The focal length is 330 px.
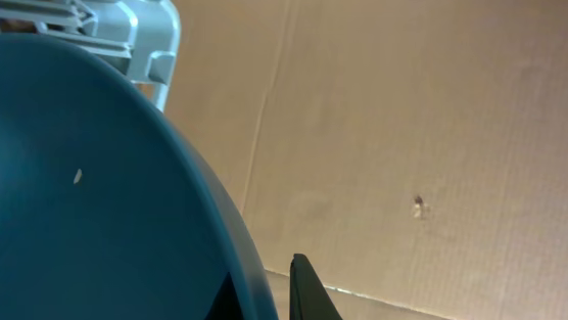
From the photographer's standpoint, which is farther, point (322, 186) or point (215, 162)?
point (215, 162)

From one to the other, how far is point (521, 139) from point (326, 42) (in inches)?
9.32

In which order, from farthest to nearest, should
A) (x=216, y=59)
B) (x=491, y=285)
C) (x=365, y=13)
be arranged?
(x=216, y=59), (x=365, y=13), (x=491, y=285)

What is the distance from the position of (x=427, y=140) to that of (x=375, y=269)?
0.506 feet

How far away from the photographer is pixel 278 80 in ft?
1.347

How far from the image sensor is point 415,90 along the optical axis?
376 mm

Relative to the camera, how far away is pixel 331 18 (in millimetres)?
404

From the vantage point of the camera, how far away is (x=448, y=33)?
0.373 m

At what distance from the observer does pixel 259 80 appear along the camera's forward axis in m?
0.416

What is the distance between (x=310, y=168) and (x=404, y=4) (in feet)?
0.719

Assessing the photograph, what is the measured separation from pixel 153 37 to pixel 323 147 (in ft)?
0.710

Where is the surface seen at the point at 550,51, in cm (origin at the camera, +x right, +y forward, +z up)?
(27.8, 35.0, 11.3)

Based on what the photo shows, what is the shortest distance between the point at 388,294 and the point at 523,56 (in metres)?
0.294

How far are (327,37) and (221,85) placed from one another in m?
0.145

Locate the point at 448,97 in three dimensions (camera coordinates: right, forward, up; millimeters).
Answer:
(181, 368, 69)

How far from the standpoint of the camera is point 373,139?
382mm

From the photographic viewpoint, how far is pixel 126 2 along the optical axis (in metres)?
0.291

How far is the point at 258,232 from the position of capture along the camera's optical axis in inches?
15.81

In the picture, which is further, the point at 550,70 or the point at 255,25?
the point at 255,25

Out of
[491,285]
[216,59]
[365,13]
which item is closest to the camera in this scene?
[491,285]

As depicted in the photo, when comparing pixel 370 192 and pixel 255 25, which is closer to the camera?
pixel 370 192

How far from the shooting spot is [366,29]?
0.394m

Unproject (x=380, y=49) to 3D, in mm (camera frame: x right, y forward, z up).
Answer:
(112, 388, 128)
